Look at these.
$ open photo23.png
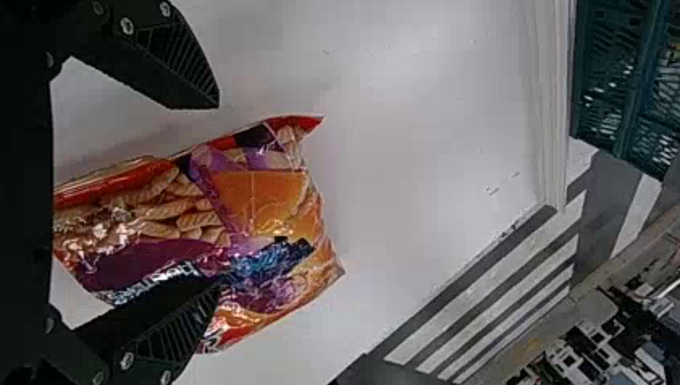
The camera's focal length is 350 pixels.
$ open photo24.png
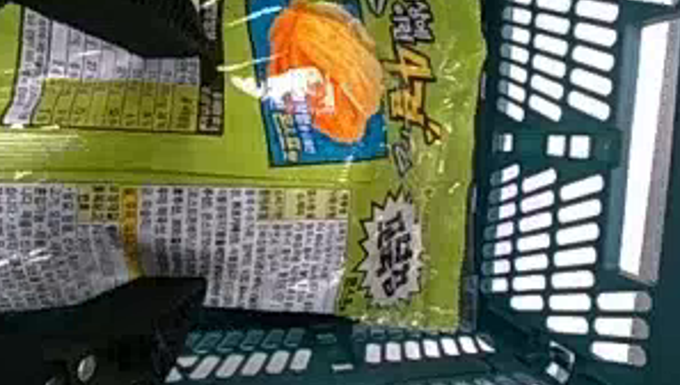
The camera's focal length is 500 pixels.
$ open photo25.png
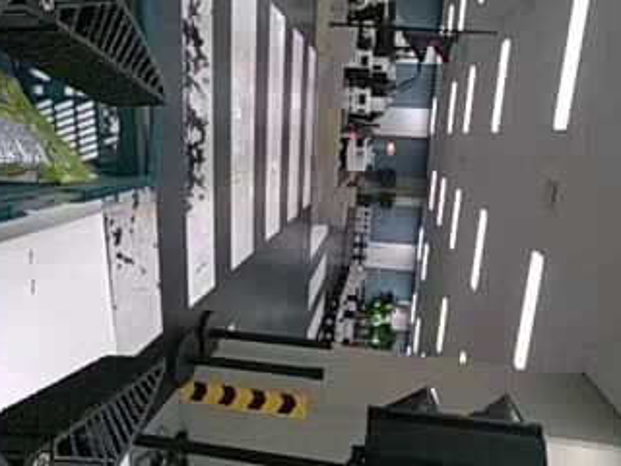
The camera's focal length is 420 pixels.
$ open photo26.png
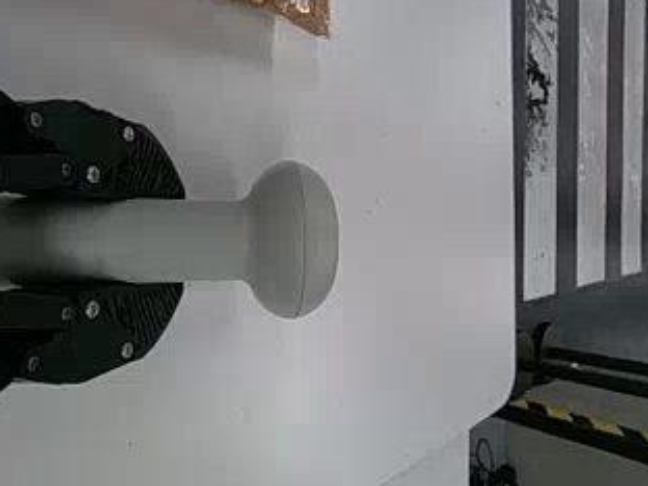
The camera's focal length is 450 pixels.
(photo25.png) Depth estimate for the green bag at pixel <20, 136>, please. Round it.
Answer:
About 0.4 m
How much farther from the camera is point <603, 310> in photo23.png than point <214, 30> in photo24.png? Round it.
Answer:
5.1 m
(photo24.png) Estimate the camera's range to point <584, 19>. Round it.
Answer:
About 0.2 m
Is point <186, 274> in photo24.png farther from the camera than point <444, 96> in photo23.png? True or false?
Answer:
False
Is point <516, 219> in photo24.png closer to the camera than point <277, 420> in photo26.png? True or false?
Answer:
True
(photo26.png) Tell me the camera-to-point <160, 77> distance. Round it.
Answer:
About 0.2 m
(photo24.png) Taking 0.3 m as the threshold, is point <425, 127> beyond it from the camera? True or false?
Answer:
False
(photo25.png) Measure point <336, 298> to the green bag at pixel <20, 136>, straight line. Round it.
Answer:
About 9.9 m
